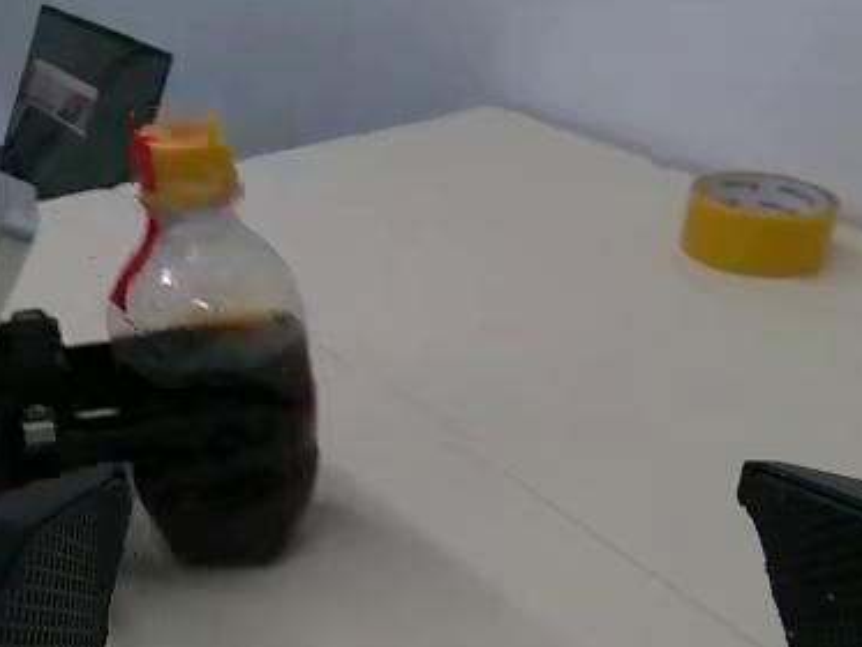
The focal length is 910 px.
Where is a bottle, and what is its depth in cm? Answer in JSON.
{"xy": [209, 301], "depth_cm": 29.0}
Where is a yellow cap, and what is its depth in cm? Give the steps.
Location: (183, 162)
Edge pixels: (136, 172), (232, 156)
Size in pixels = sqrt((232 - 136)^2 + (172 - 156)^2) = 97 px
True size ≈ 3.1 cm
Depth = focal length * true size / size in pixels = 910 * 3.1 / 97 = 29.1 cm
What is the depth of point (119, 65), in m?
0.891
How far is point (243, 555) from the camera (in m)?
0.342
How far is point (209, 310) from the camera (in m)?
0.289
